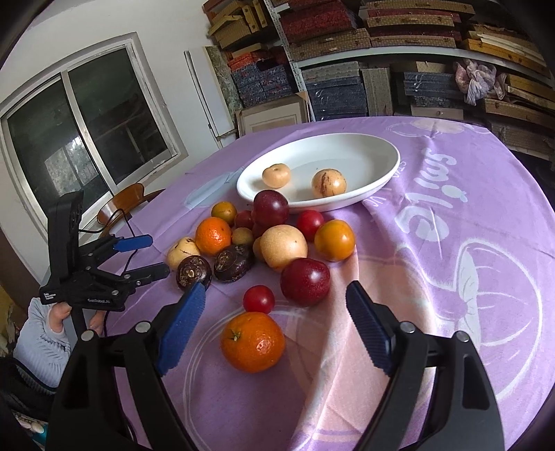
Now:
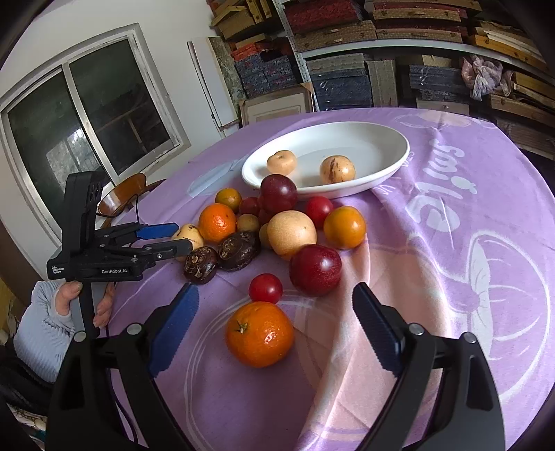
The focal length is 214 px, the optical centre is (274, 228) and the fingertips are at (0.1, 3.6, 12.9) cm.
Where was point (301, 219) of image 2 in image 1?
[292, 233]
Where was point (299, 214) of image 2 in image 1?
[290, 228]
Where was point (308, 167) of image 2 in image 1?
[302, 179]
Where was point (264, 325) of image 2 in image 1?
[256, 334]
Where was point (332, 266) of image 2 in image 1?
[320, 278]
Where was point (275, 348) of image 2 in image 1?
[267, 354]
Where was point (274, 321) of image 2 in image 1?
[266, 330]
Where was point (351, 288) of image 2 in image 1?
[340, 297]
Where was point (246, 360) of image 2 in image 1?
[240, 366]
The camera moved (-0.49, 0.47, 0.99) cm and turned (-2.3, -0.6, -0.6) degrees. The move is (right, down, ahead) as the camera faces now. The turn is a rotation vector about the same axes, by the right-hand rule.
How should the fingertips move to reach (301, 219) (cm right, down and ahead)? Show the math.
Same point in image 1: (292, 233)
Lens distortion: small
With the camera's turn undone = (292, 233) rotated by (2.3, 0.6, 0.6) degrees = (294, 225)
Shift in x = 294 - 301 = -7 px, too small to triangulate
Depth by eye ≈ 18.4 cm
Right of the camera = (x - centre x) * depth / focal length = (301 - 274) * 18.4 / 214 = 2.3 cm
Down from the camera = (y - centre y) * depth / focal length = (219 - 228) * 18.4 / 214 = -0.8 cm
Offset = (right, down, depth) - fingertips = (2.3, -0.8, 18.4) - (0.1, 3.6, 12.9) = (2.2, -4.4, 5.5) cm
Would closing now pinch that exact spot? no
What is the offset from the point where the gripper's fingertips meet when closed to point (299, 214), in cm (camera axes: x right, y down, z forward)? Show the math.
Same point in image 1: (290, 228)
Lens distortion: small
With the camera's turn undone = (290, 228) rotated by (2.3, 0.6, 0.6) degrees = (292, 220)
Shift in x = 292 - 299 = -7 px, too small to triangulate
Depth by eye ≈ 18.8 cm
Right of the camera = (x - centre x) * depth / focal length = (299 - 274) * 18.8 / 214 = 2.2 cm
Down from the camera = (y - centre y) * depth / focal length = (214 - 228) * 18.8 / 214 = -1.2 cm
Offset = (right, down, depth) - fingertips = (2.2, -1.2, 18.8) - (0.1, 3.6, 12.9) = (2.1, -4.8, 5.9) cm
Would closing now pinch that exact spot? no
